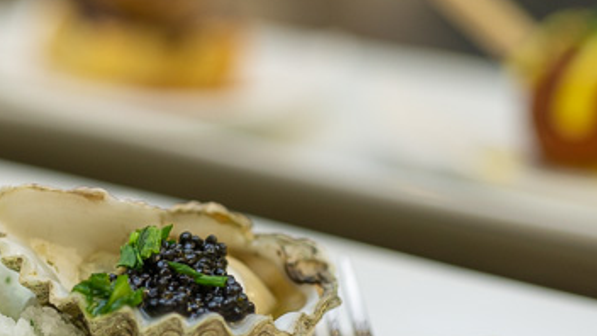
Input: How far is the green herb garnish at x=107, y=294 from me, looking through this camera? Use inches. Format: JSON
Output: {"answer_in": 19.3}
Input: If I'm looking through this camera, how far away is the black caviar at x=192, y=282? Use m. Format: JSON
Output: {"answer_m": 0.491}
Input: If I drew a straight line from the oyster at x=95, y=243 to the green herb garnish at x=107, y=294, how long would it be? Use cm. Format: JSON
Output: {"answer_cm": 3.8}
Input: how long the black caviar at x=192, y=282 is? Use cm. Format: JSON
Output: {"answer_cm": 3.8}
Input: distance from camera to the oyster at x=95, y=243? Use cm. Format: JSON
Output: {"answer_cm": 52.4}
